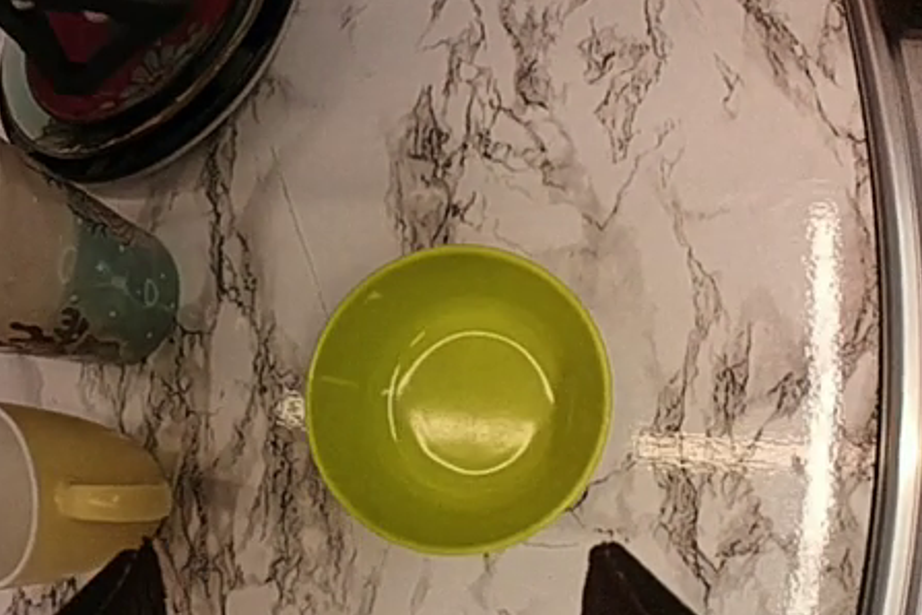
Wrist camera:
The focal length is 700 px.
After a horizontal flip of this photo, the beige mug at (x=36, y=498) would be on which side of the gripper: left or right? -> right
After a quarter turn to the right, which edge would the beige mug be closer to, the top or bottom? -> top
